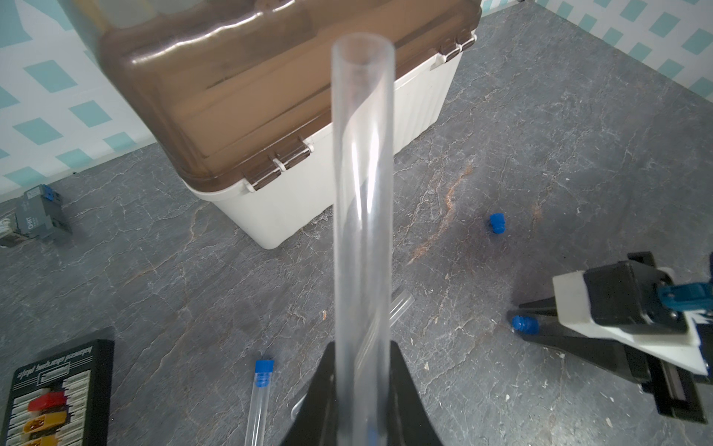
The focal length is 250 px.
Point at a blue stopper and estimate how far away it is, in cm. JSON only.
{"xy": [526, 324], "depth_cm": 25.7}
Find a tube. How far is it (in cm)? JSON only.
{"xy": [263, 366], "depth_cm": 23.2}
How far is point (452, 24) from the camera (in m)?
0.251
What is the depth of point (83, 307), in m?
0.264
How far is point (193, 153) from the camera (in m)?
0.154
